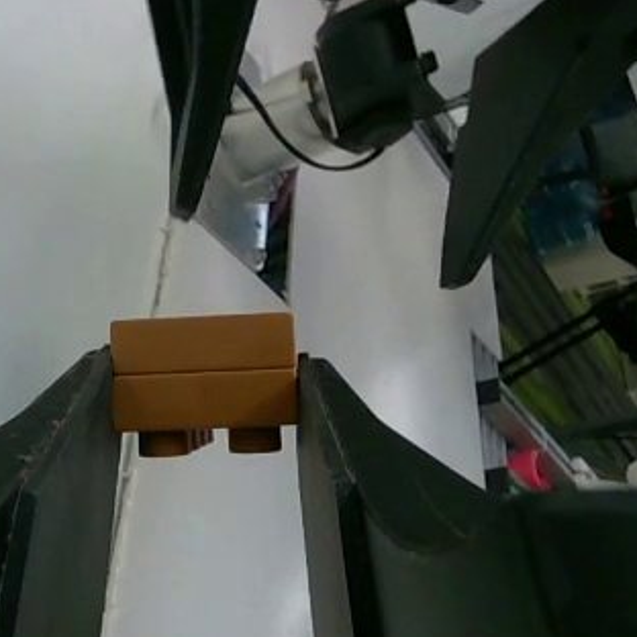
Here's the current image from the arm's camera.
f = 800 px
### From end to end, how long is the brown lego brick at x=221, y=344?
I'd guess 1.2 inches.

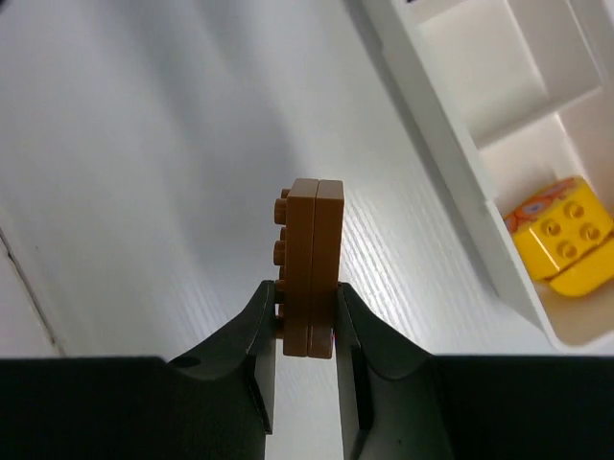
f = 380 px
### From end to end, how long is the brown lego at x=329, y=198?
I'd guess 2.6 inches.

